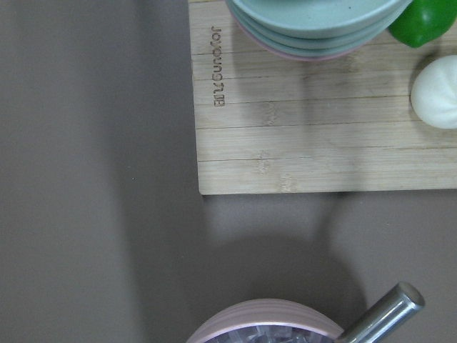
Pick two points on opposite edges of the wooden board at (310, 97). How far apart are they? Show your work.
Physical span ≈ 19.3 cm
Edge pixels: (194, 97), (408, 97)
Span in the image = 408 - 194 = 214 px
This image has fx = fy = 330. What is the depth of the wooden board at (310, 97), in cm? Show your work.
Depth = focal length × physical span / span in the image = 330 × 19.3 / 214 = 29.8 cm
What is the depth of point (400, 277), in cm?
33.3
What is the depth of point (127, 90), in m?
0.32
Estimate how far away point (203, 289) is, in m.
0.35
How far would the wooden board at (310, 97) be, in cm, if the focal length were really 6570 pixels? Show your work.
Depth = focal length × physical span / span in the image = 6570 × 19.3 / 214 = 592.5 cm
